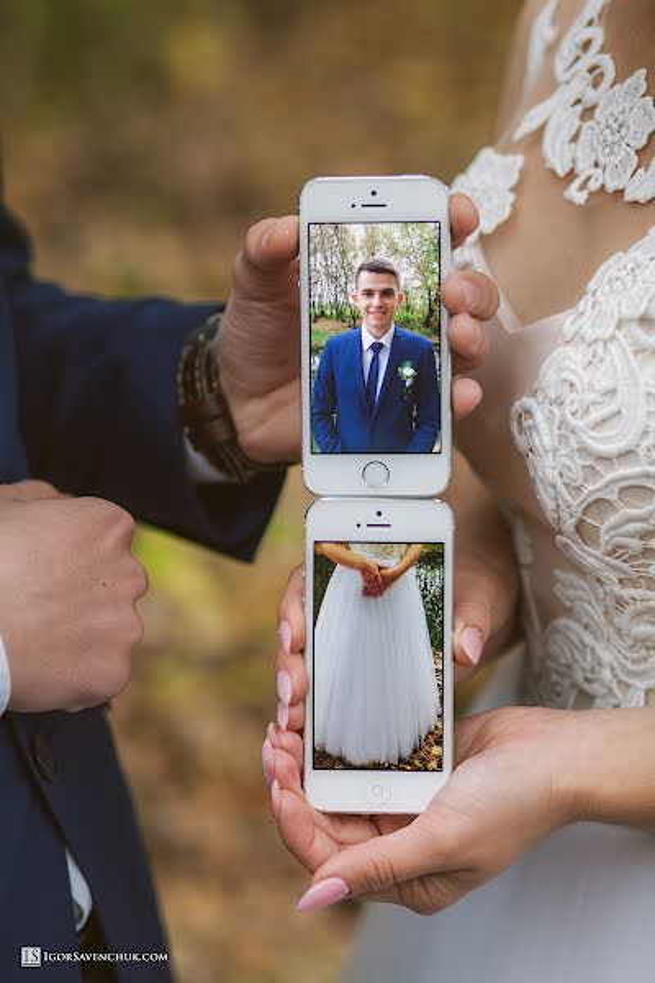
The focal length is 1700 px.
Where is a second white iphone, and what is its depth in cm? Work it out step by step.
Location: (377, 652)
Opposite edges: (374, 810), (380, 498)
Apparent size = sqrt((380 - 374)**2 + (810 - 498)**2) = 312 px
Physical size ~ 12.2 cm
Distance from the camera = focal length * physical size / apparent size = 1700 * 12.2 / 312 = 66.5 cm
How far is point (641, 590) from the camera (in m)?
0.66
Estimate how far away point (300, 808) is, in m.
0.65
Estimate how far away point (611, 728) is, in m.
0.64
